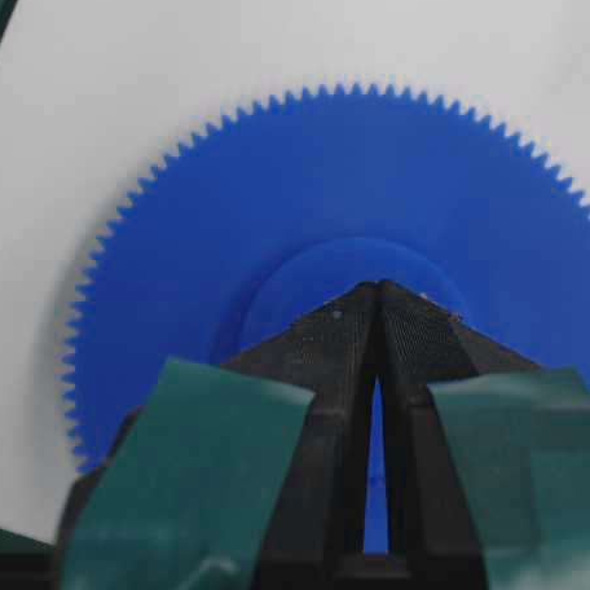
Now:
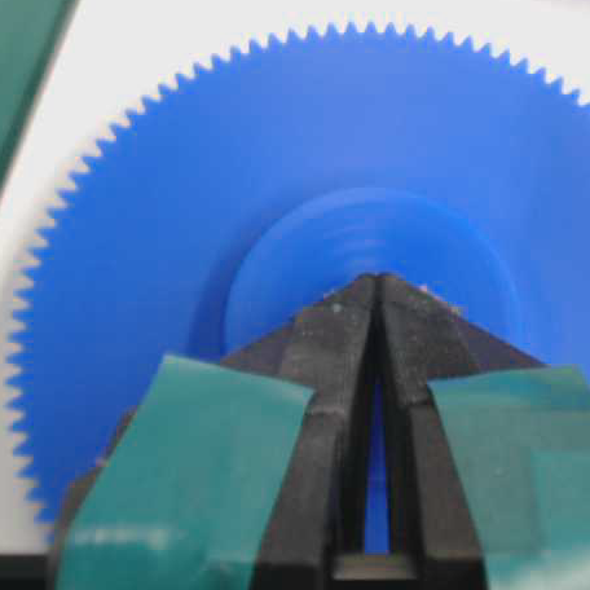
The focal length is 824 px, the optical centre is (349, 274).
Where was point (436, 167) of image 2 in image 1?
out of view
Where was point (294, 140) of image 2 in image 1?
out of view
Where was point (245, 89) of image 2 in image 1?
out of view
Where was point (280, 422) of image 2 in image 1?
moved
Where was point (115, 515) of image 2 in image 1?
on the gripper
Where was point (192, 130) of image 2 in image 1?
out of view
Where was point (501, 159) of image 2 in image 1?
out of view
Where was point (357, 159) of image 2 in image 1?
out of view
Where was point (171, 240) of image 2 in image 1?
out of view
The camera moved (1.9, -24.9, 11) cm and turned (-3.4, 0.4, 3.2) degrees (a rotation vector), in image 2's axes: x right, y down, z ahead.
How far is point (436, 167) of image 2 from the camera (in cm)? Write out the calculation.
Same point in image 1: out of view, so can't triangulate
Depth ≈ 16.5 cm
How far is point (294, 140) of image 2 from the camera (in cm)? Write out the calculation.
Same point in image 1: out of view, so can't triangulate
Depth ≈ 16.5 cm
